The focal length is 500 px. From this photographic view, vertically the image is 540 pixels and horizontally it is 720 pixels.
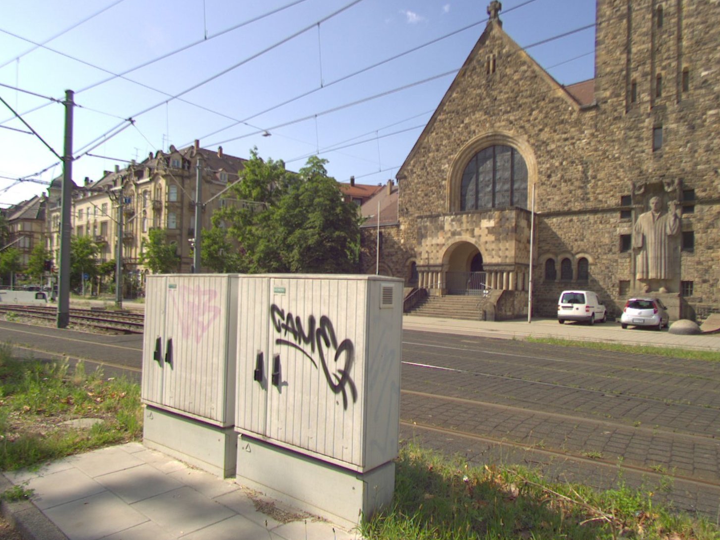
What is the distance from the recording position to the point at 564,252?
106 ft

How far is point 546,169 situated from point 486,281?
27.6 ft

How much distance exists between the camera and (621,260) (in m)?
30.1

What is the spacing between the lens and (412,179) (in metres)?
40.6

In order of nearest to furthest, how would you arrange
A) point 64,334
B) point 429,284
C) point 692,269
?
point 64,334
point 692,269
point 429,284

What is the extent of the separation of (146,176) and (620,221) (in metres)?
62.5

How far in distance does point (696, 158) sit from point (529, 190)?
9.54m

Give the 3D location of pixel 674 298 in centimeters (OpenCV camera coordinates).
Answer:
(1736, 151, 2775)

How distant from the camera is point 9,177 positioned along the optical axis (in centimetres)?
2749

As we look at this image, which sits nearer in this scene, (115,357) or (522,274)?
(115,357)

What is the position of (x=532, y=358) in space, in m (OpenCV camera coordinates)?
(3.83, 1.90, 11.04)

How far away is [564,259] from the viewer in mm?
32682

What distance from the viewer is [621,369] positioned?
9644 mm

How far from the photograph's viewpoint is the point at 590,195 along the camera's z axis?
103 feet

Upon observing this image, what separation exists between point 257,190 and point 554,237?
23.8 meters

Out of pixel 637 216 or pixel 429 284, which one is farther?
pixel 429 284

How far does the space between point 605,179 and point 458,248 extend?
10.5 m

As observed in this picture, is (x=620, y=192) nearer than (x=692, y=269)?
No

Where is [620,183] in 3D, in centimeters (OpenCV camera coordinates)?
(1570, -504, 3034)

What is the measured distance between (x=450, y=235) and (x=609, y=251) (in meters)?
9.66

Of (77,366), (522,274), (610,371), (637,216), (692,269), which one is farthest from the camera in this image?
(522,274)

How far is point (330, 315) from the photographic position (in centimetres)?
293

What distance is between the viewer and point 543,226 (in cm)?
3328
